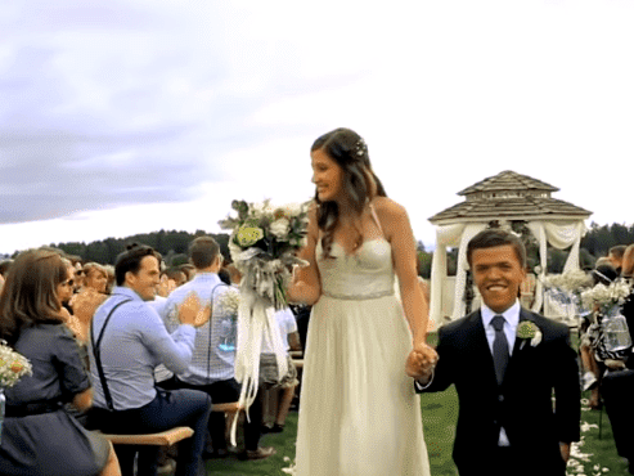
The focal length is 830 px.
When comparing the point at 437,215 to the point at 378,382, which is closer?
the point at 378,382

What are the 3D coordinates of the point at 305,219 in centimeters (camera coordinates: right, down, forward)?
(-8, -11, 505)

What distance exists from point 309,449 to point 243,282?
1.09 metres

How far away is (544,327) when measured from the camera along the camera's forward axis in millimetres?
4726

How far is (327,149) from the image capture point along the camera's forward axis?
4768 mm

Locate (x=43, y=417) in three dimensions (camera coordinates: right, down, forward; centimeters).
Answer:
(-175, 116, 517)

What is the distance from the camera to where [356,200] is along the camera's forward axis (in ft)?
15.8

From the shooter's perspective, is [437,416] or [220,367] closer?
[220,367]

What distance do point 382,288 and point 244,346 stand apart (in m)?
1.08

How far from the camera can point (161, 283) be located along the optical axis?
1138 cm

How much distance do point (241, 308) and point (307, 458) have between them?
1013 millimetres

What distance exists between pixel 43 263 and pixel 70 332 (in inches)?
19.9

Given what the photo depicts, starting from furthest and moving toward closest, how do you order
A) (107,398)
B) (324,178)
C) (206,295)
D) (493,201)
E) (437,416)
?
(493,201), (437,416), (206,295), (107,398), (324,178)

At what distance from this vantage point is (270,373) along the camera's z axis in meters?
9.54

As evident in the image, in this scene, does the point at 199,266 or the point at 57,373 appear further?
the point at 199,266

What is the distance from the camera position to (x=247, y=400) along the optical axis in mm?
5850

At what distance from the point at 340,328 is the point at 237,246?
81cm

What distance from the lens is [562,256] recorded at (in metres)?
23.0

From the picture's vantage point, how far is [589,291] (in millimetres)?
9169

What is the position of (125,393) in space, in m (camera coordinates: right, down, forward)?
(-1.56, 1.27, 6.65)

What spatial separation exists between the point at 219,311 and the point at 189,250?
1.12 meters

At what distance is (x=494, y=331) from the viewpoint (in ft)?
15.4

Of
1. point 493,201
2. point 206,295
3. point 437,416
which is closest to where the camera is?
point 206,295
